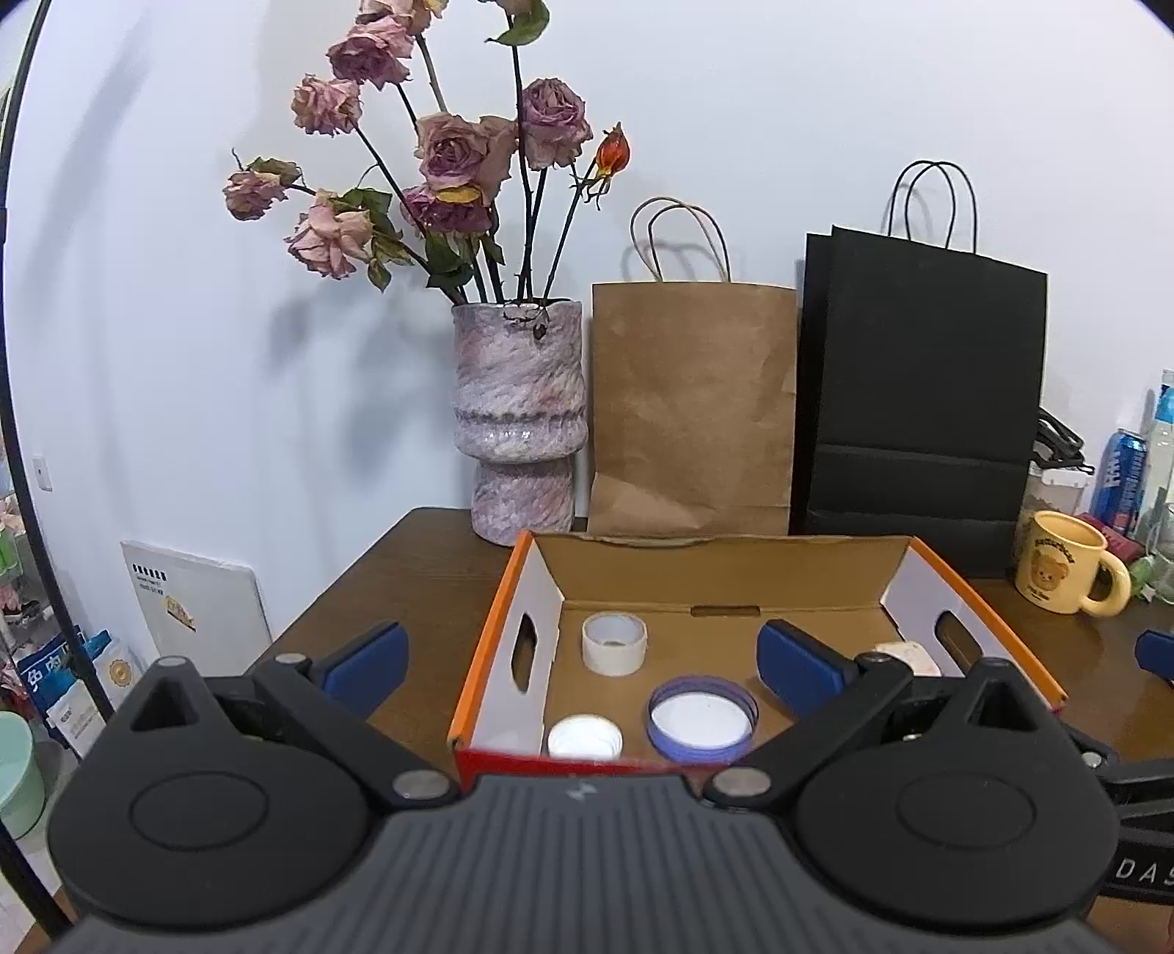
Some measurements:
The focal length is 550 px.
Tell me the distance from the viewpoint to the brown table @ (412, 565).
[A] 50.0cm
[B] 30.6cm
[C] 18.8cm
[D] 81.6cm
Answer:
[A]
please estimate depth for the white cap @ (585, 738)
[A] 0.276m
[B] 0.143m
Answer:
[A]
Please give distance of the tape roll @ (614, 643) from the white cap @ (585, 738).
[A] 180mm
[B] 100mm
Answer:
[B]
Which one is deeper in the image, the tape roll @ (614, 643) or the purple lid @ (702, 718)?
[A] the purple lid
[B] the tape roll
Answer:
[B]
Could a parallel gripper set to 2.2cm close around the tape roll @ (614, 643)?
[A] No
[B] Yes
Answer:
[A]
